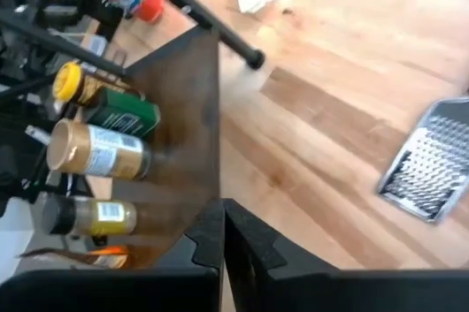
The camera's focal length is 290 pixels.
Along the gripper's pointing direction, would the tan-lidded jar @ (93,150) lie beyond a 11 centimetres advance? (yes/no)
Yes
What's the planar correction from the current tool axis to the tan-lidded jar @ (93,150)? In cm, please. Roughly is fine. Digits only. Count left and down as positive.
[12, 4]
